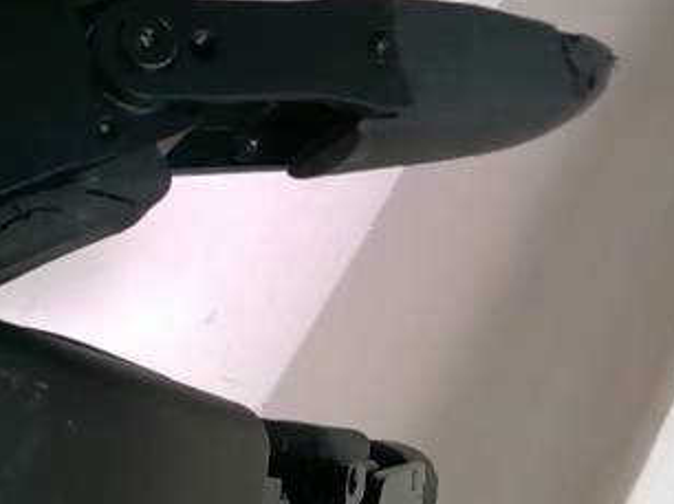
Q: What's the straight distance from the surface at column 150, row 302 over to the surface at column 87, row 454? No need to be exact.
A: 13 inches
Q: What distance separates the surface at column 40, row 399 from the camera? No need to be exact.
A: 3 inches
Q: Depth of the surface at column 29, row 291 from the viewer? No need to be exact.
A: 12 inches
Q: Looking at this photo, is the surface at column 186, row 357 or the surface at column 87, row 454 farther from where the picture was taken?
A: the surface at column 186, row 357
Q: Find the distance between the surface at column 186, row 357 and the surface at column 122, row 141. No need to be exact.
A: 16 inches
